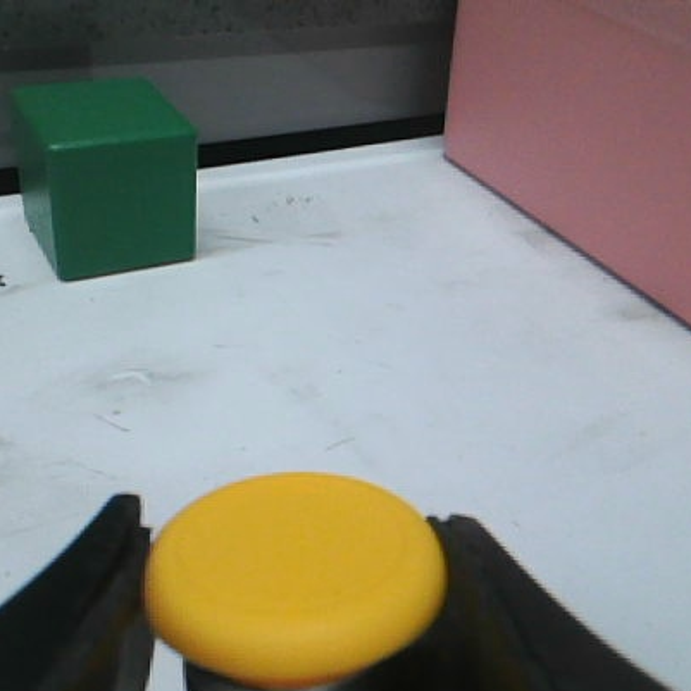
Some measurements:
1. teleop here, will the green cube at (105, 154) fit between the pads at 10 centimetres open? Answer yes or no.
Yes
